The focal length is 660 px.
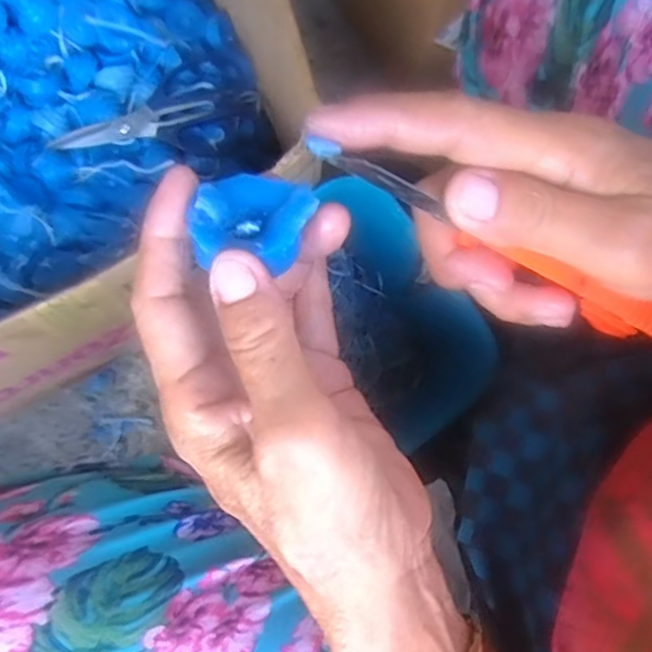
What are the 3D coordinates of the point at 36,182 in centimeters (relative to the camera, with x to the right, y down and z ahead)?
(-24.0, -11.9, 54.3)

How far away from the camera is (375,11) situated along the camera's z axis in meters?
0.66

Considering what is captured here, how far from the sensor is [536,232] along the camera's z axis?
199 millimetres

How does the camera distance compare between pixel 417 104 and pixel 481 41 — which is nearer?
pixel 417 104

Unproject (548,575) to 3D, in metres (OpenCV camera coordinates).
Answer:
(0.095, 0.106, 0.285)

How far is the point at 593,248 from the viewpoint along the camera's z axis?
195 millimetres

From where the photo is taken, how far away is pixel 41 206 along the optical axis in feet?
1.74

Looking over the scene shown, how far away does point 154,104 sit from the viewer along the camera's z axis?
54.4 cm

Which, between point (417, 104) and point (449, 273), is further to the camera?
point (449, 273)

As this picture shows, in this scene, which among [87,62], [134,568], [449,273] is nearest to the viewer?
[449,273]

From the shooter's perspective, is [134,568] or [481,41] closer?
[134,568]

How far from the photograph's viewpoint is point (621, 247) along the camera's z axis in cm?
19.2

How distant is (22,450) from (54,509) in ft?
1.30

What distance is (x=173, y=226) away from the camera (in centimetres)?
20.3

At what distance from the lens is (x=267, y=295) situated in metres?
0.19

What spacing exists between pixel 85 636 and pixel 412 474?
14.5cm

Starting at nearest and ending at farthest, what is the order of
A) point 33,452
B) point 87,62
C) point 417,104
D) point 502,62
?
point 417,104, point 502,62, point 87,62, point 33,452

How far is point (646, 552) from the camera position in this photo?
0.687 feet

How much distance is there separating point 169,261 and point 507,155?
0.11 m

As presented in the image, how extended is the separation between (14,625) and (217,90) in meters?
0.44

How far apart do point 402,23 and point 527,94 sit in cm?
31.7

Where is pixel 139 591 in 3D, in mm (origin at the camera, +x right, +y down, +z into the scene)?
(-77, 110, 274)

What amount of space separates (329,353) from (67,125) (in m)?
0.42
